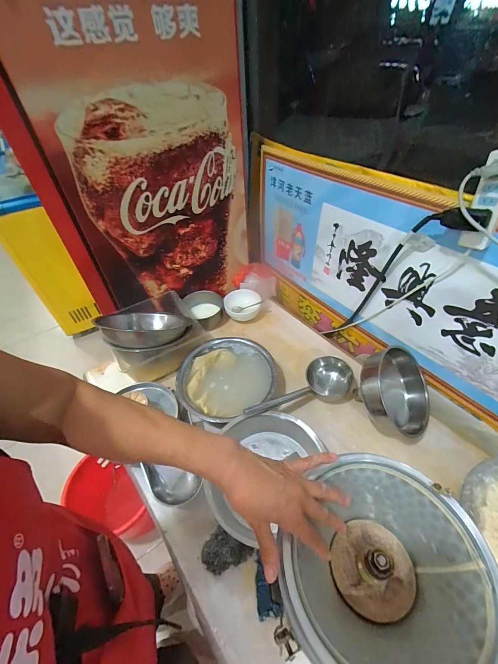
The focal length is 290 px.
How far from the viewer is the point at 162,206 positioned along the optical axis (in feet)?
3.095

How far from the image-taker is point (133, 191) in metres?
0.878

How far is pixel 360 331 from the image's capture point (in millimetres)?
1053

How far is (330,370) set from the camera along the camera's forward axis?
3.223ft

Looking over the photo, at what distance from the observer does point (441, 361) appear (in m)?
0.841

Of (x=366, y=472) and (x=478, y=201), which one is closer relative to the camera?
(x=366, y=472)

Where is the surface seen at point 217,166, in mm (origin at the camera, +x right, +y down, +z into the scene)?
(-109, -568, 989)

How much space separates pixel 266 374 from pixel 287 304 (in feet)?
1.613

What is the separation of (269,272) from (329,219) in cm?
42.6

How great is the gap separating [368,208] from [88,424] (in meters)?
0.886

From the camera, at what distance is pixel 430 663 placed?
11.30 inches

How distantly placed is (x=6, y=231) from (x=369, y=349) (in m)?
1.691

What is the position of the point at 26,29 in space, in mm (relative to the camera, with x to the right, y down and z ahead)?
(-470, -642, 611)

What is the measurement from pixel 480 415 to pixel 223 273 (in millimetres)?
1017

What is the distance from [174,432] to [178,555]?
21.08 inches

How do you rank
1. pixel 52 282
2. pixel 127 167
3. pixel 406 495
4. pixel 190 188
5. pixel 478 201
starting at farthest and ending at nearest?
1. pixel 52 282
2. pixel 190 188
3. pixel 127 167
4. pixel 478 201
5. pixel 406 495

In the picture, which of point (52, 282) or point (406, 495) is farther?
point (52, 282)

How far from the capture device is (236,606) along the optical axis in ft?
2.029

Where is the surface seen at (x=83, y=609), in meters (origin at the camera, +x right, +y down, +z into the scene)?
(-0.181, 0.304, 0.316)

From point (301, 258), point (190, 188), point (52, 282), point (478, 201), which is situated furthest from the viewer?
point (52, 282)

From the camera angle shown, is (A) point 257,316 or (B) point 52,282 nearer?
(A) point 257,316

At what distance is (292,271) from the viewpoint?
120.9cm

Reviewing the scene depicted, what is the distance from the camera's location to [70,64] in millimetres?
695
